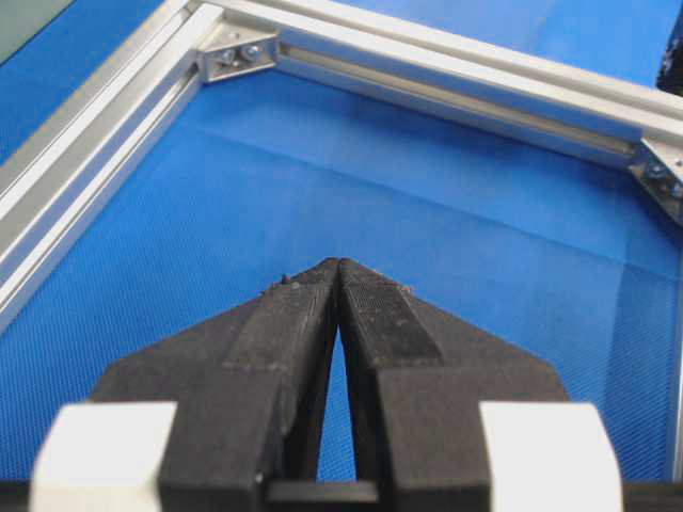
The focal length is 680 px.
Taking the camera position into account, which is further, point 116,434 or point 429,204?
point 429,204

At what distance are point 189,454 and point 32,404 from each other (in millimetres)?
197

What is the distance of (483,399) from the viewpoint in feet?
0.227

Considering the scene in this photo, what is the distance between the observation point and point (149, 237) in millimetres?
284

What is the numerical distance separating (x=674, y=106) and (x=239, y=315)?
28.5cm

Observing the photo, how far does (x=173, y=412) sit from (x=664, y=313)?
25.9 centimetres

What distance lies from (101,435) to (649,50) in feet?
1.372

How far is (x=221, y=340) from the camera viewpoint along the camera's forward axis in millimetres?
88

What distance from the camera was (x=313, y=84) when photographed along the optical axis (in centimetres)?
35.6

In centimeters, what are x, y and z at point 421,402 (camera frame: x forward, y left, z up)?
(6.9, -0.9, -1.5)

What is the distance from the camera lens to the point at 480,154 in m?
0.330

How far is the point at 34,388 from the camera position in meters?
0.237

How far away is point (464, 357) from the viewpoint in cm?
8.0

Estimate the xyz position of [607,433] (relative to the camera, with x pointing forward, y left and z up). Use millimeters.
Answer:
(242, -99, -65)

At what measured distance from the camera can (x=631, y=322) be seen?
27.3cm

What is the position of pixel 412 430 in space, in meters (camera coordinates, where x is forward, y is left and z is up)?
(0.065, -0.008, -0.017)

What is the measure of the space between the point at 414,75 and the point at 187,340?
0.274 meters

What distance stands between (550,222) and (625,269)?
38 mm

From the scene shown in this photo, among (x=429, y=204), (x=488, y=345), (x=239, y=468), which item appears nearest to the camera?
(x=239, y=468)

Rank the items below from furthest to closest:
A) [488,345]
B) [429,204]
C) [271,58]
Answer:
[271,58]
[429,204]
[488,345]

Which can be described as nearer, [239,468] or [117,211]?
[239,468]

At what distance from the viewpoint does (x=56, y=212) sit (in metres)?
0.263

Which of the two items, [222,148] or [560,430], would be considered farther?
[222,148]
